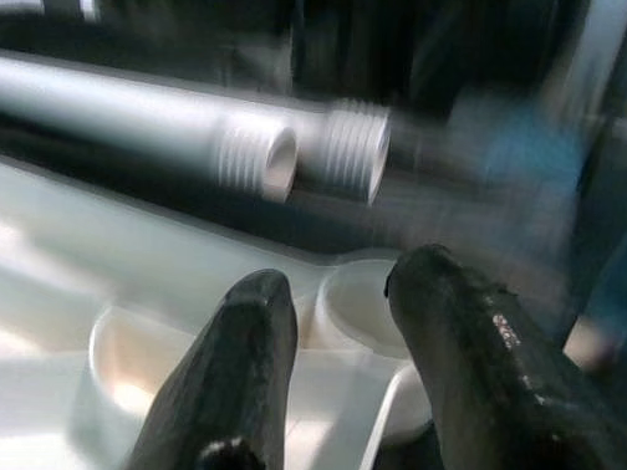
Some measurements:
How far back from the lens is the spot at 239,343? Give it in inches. 2.8 in from the camera.
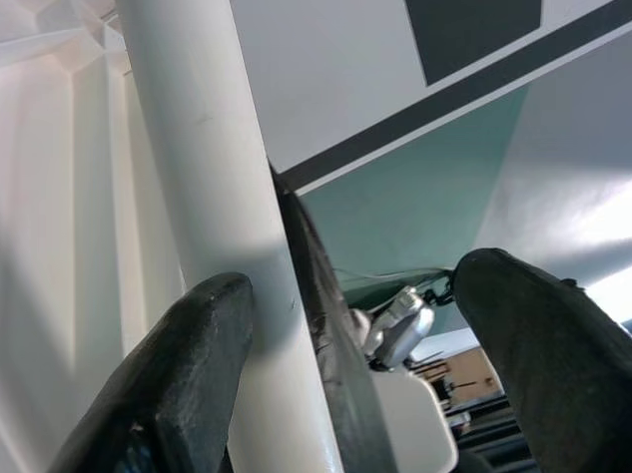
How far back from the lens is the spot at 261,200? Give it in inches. 4.4 in from the camera.
